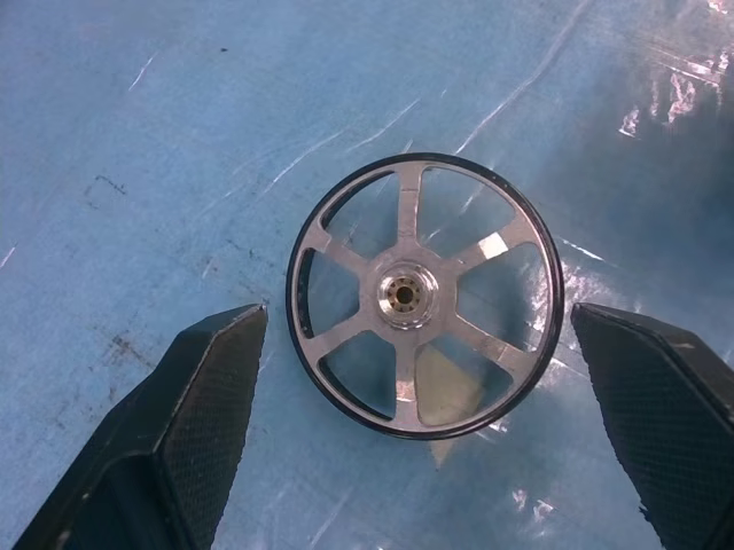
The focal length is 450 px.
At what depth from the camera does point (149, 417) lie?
0.062m

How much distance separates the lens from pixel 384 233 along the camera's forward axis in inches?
6.47

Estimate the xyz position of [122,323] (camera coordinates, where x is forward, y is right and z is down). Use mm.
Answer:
(175, -97, 18)

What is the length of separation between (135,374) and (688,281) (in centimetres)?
19.7

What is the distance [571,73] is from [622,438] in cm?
14.1

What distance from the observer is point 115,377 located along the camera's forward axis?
0.171m

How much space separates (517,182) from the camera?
0.532 feet

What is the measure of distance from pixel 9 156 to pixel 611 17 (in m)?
0.265

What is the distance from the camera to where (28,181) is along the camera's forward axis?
0.199m

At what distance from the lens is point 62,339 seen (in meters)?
0.179

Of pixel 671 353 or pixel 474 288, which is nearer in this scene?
pixel 671 353

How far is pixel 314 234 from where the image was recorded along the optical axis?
0.463 ft

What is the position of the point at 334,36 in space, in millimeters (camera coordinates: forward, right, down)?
(189, -15, -102)

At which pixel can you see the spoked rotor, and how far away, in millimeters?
[422, 295], 128 millimeters

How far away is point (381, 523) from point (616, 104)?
169mm

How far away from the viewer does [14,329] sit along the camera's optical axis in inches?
7.23

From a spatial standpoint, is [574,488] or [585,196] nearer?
[574,488]

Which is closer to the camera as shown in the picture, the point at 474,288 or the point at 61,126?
the point at 474,288
